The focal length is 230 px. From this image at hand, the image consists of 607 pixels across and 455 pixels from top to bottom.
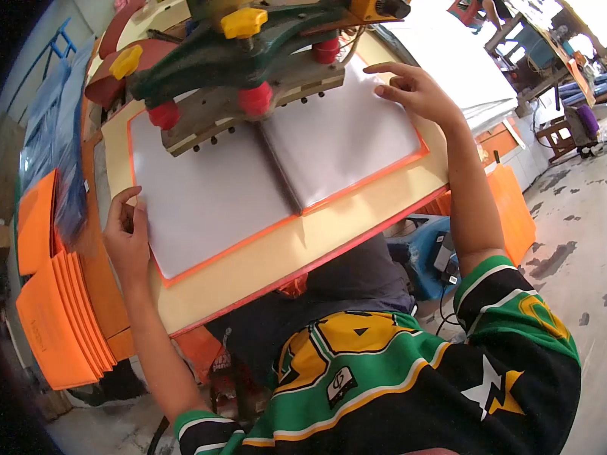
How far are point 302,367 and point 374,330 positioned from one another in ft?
0.422

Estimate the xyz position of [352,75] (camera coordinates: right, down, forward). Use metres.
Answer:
(0.078, -0.272, 0.347)

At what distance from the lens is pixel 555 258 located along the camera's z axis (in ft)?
1.446

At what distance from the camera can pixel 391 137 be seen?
1.096 ft

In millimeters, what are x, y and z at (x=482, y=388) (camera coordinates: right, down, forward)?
(156, 153, 126)

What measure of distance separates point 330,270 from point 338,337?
0.599ft

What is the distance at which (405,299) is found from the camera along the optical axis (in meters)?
0.474

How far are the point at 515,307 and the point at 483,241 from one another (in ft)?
0.502

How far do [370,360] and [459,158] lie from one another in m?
0.326

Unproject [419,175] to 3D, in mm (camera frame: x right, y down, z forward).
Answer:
(190, -86, 344)

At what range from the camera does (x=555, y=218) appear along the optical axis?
0.626 meters

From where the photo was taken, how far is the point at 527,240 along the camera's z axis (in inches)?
23.90

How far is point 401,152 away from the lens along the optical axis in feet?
1.087

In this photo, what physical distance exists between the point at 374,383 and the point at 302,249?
0.200 m

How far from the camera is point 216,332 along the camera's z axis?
1.928 feet

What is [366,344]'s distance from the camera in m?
0.306

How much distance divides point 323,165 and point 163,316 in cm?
35.7

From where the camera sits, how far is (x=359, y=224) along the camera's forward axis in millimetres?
335
